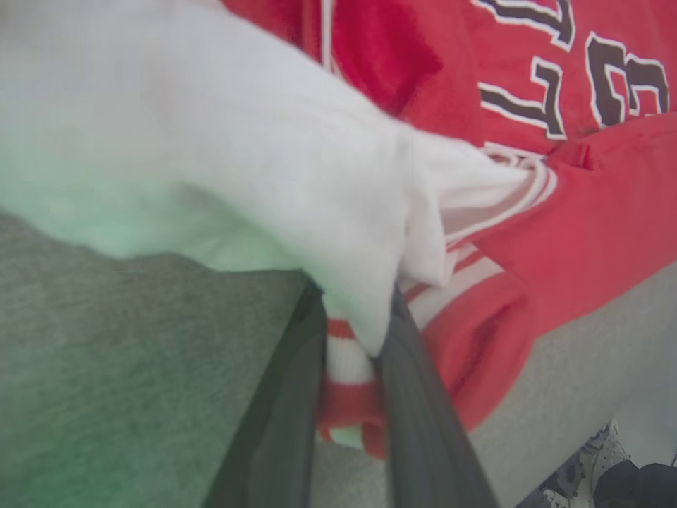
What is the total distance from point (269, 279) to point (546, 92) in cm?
12.0

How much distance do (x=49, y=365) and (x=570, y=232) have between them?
161 mm

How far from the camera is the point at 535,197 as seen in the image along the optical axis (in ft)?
0.37

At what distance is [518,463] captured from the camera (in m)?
0.15

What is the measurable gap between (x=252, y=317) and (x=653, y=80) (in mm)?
229

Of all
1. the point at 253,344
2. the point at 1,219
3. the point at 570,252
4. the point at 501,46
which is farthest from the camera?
the point at 570,252

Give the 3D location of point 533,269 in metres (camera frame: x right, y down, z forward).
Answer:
(0.070, 0.005, 0.121)

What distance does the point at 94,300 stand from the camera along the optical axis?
72 millimetres

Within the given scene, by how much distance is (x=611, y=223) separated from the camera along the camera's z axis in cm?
14.2

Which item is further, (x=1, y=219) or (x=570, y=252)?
(x=570, y=252)

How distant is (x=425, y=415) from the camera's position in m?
0.06

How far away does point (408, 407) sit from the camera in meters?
0.06

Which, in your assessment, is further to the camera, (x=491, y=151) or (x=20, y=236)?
(x=491, y=151)

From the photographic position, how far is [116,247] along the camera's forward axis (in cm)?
7.1

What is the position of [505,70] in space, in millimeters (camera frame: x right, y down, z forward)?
(56, -62, 110)

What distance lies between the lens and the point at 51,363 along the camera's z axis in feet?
0.23

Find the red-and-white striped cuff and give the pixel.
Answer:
(349, 367)
